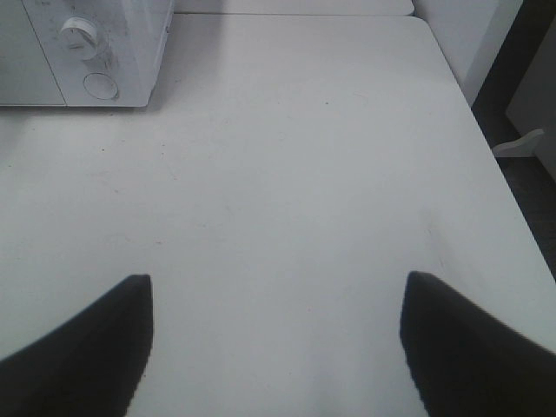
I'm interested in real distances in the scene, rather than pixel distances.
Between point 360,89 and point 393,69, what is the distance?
6.8 cm

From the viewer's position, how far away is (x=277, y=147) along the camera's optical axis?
1.631 feet

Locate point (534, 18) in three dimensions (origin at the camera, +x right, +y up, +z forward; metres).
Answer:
(0.976, 0.657, 1.663)

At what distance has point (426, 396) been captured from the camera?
106mm

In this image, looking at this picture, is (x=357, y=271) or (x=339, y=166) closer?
(x=357, y=271)

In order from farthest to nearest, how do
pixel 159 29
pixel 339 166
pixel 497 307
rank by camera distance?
pixel 159 29 → pixel 339 166 → pixel 497 307

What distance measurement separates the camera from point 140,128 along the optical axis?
1.676ft

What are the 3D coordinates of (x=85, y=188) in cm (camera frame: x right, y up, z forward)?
(-19.8, 0.3, 45.0)

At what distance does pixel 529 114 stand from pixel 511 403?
158.7cm

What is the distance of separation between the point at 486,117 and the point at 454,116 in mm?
1166

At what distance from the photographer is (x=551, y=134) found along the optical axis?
134.3 centimetres

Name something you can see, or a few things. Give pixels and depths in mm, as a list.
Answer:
- microwave (130, 52): 454 mm

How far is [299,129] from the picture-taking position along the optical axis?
51.7cm

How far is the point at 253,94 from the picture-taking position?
0.560m

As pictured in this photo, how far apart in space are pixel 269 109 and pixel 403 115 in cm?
16.6

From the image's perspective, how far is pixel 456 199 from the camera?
0.454 meters

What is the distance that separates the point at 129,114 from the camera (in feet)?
1.725
